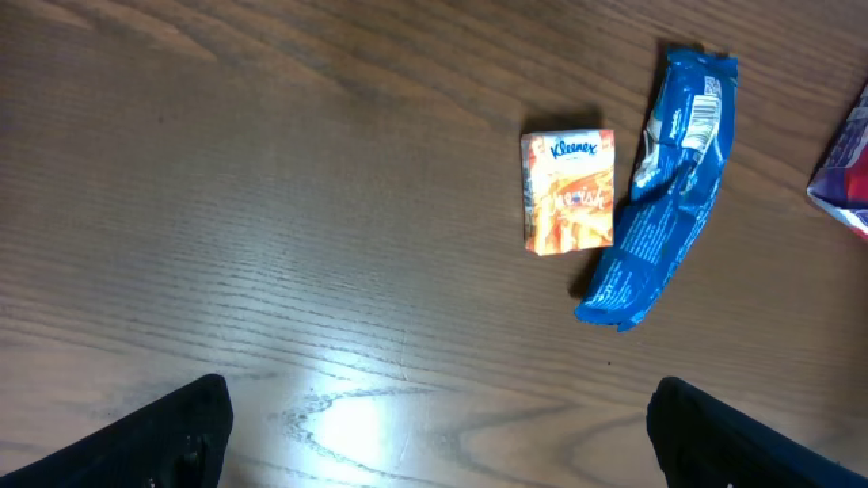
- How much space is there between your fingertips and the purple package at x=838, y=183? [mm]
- 379 mm
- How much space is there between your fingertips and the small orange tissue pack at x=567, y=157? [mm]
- 202 mm
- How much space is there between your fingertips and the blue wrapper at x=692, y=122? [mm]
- 262 mm
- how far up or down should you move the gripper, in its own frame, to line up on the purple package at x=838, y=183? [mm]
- 28 mm down
